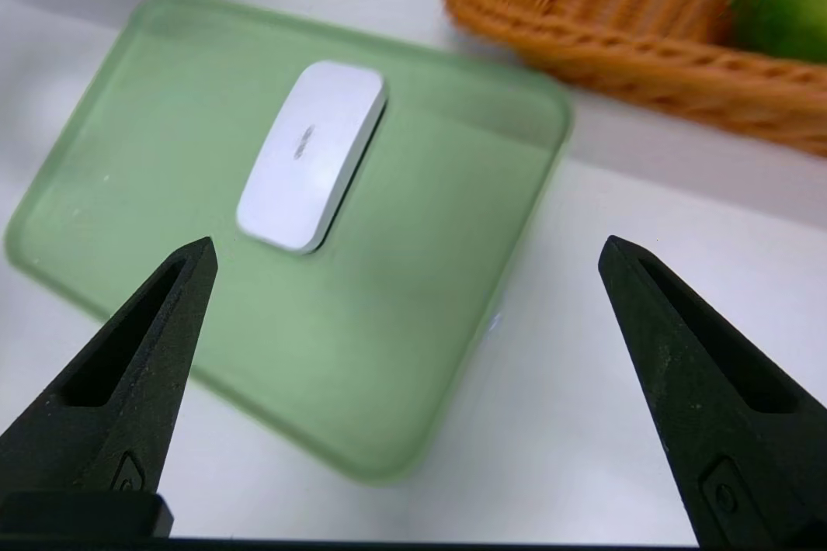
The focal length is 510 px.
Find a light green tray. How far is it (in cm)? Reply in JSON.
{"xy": [343, 327], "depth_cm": 31.7}
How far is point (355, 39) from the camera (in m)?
0.369
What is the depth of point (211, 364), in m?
0.336
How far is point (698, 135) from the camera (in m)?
0.289
